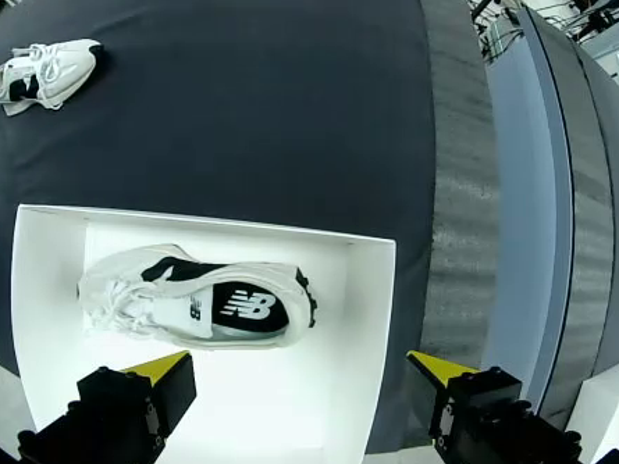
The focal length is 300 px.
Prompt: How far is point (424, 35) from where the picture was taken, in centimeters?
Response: 40.2 centimeters.

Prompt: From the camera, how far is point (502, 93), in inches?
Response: That's 25.5 inches.

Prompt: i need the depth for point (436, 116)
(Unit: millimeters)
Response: I'd estimate 391 millimeters.

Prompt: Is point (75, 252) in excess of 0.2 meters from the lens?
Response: yes

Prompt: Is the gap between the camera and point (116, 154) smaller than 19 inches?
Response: yes

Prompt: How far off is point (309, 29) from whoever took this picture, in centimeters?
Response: Close to 38.0 centimeters.

